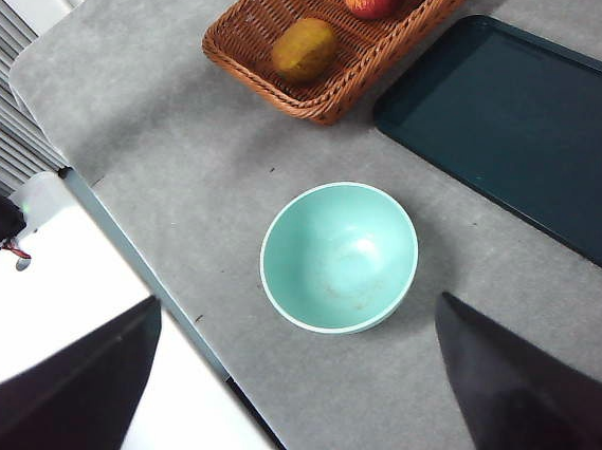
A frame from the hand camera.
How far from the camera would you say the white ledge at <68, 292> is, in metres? 0.478m
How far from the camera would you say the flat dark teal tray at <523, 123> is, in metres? 0.417m
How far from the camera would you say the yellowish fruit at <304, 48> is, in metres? 0.469m
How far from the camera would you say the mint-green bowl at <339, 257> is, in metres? 0.410m
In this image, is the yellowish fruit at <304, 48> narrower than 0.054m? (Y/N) N
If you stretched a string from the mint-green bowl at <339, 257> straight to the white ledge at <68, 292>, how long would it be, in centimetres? 27.6cm
